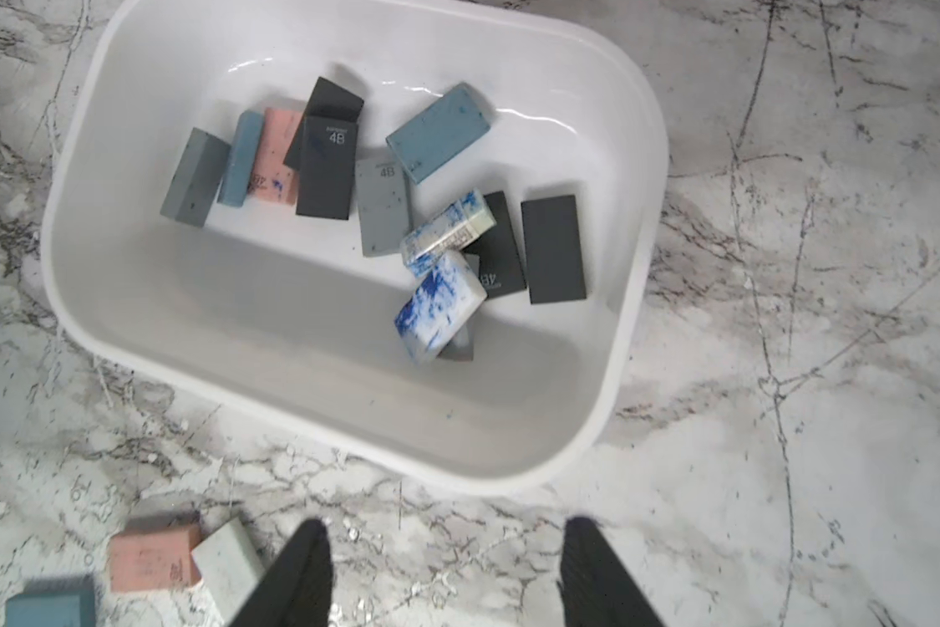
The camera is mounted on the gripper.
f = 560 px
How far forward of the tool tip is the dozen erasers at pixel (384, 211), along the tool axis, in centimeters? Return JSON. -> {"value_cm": 18.6}
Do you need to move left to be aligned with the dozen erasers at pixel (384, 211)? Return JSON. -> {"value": true}
